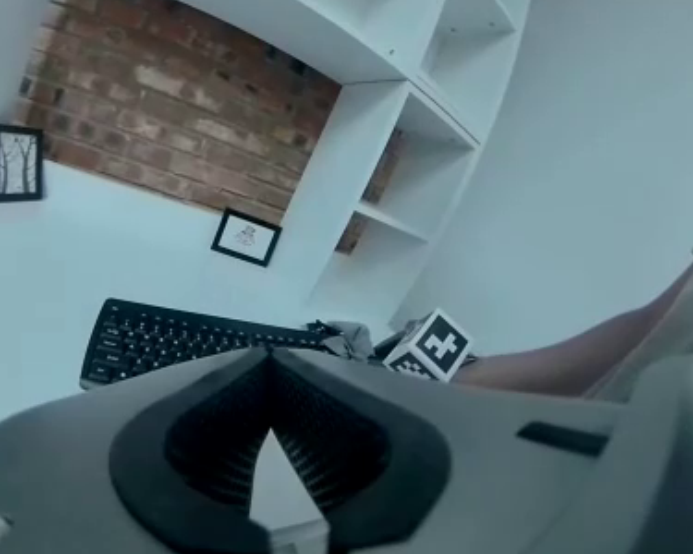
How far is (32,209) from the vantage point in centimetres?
30.7

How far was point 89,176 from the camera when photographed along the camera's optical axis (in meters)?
0.400

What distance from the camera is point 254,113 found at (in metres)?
0.589

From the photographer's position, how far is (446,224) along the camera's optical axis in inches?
27.54

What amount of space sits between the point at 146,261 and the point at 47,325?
9.58 inches

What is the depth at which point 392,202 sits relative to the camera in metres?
0.815

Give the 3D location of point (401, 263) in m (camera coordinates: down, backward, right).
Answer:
(-0.034, -0.761, 0.146)

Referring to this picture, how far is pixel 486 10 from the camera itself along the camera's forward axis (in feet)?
1.617

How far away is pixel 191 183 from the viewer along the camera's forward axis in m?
0.600

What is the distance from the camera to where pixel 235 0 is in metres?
0.299

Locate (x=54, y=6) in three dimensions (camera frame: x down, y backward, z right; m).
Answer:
(-0.559, -0.193, -0.585)

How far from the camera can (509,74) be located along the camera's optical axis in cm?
57.6

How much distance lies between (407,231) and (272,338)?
38.1 centimetres

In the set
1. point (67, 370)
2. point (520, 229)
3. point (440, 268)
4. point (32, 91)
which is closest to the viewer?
point (67, 370)

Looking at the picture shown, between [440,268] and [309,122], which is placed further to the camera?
[440,268]

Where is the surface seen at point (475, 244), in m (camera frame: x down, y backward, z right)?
(-0.080, -0.802, 0.368)

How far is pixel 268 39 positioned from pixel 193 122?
26.8 cm

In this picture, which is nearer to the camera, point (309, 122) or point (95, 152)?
point (95, 152)

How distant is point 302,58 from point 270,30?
11.3 cm

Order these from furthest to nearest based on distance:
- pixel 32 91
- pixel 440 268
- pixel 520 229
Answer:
1. pixel 440 268
2. pixel 520 229
3. pixel 32 91

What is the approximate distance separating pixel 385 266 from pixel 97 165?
2.623ft

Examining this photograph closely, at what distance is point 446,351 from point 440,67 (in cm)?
78.5

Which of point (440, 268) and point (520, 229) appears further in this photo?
point (440, 268)
